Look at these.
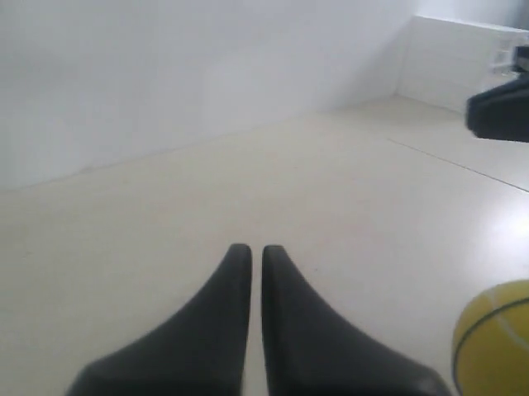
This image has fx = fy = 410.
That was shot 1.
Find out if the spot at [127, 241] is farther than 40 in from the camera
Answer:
Nope.
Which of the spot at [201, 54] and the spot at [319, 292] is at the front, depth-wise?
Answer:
spot at [319, 292]
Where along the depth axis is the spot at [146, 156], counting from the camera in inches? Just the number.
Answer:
25.9
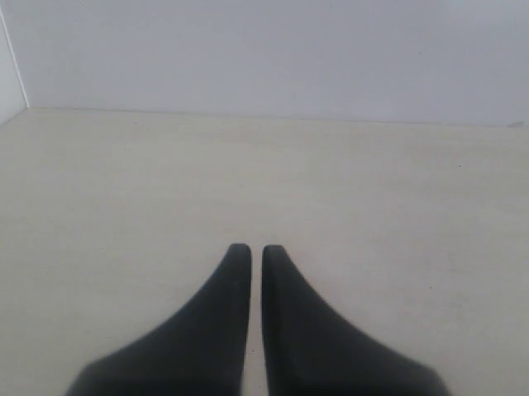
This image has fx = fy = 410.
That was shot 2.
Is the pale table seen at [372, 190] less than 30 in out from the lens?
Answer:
Yep.
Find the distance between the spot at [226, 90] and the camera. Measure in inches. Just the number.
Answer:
25.6
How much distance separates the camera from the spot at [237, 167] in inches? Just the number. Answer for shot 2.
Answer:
21.1
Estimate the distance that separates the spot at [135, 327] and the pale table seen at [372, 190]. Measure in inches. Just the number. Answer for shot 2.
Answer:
12.1
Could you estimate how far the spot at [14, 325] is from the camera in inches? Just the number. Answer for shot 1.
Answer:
13.8
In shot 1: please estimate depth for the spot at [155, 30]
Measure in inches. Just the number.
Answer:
22.5
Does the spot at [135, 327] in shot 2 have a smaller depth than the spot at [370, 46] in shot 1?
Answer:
Yep.
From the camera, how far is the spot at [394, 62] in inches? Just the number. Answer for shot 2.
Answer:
23.9
